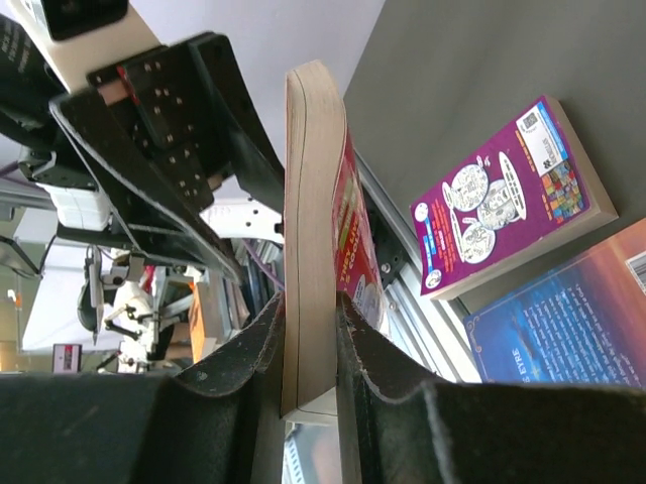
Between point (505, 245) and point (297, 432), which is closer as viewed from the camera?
point (505, 245)

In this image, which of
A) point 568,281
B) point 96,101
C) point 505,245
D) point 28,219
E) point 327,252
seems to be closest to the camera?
point 327,252

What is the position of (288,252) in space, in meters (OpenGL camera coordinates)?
(-0.011, -0.002, -0.127)

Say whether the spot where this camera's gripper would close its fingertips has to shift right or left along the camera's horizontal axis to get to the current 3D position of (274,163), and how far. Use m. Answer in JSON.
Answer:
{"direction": "left", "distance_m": 0.025}

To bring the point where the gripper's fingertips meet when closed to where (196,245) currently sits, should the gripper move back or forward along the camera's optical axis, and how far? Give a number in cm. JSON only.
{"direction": "forward", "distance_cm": 7.0}

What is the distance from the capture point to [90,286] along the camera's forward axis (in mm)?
756

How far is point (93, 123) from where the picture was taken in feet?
0.624

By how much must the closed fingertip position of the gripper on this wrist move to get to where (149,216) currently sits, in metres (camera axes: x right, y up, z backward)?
(-0.097, 0.037, -0.080)

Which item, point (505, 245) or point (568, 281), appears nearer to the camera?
point (568, 281)

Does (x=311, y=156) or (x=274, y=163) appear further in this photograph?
(x=274, y=163)

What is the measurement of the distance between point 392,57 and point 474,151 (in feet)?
0.950

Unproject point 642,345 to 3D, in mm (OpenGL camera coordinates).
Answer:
(219, -68, -267)

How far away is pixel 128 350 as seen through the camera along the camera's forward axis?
3.006m

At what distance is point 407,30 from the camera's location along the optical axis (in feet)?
1.960

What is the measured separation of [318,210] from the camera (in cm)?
13.4

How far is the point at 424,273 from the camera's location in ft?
1.506

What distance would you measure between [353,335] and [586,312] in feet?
0.936

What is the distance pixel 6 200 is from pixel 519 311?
2.774 feet

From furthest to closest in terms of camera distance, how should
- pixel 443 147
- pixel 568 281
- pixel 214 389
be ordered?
pixel 443 147, pixel 568 281, pixel 214 389

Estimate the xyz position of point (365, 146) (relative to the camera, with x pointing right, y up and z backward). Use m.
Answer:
(0.073, 0.167, -0.667)

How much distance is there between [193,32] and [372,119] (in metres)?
0.324

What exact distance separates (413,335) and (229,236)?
0.927ft

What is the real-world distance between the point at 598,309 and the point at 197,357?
721 millimetres

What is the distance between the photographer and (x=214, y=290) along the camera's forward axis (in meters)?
0.862

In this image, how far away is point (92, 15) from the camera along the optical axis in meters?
0.194

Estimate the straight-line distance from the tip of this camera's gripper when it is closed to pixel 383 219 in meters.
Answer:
0.451

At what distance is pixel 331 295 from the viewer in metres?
0.126
